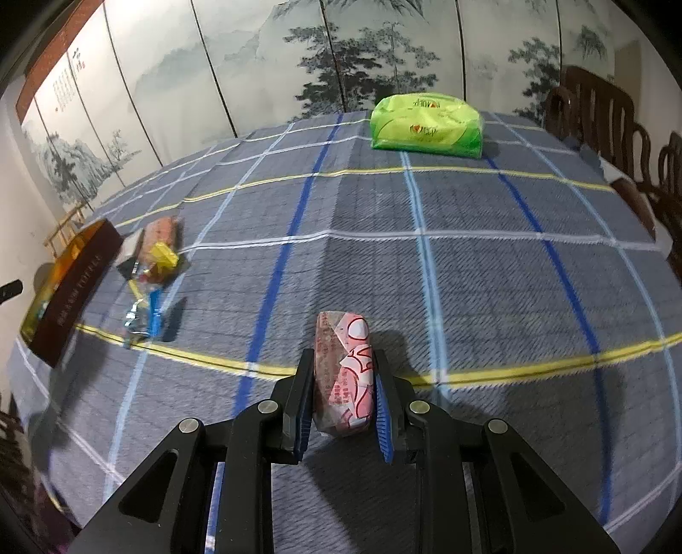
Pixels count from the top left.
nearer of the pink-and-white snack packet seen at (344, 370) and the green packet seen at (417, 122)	the pink-and-white snack packet
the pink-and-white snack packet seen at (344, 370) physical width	2.2 cm
